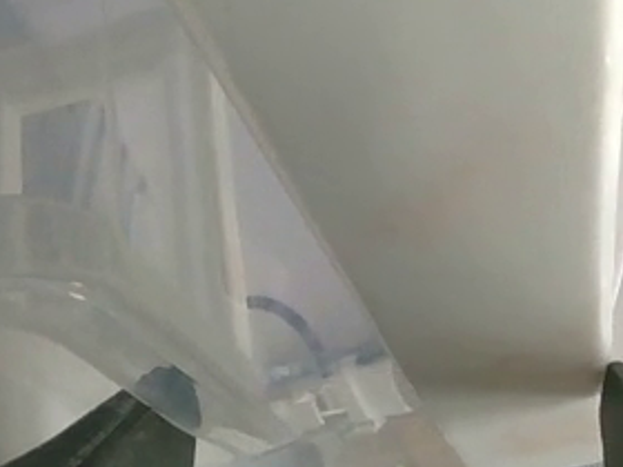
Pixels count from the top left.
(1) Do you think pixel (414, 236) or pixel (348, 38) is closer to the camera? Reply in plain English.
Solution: Of pixel (348, 38) and pixel (414, 236), the one nearer the lens is pixel (348, 38).
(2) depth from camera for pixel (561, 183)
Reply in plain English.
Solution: Looking through the camera, pixel (561, 183) is about 3.8 inches away.
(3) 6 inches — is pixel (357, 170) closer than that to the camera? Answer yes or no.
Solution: Yes
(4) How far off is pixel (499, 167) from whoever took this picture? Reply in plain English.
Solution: Seen from the camera, pixel (499, 167) lies at a depth of 3.8 inches.
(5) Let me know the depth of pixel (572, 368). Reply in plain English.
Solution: Seen from the camera, pixel (572, 368) lies at a depth of 5.2 inches.
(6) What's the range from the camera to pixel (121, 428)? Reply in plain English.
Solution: The range from the camera to pixel (121, 428) is 4.6 inches.
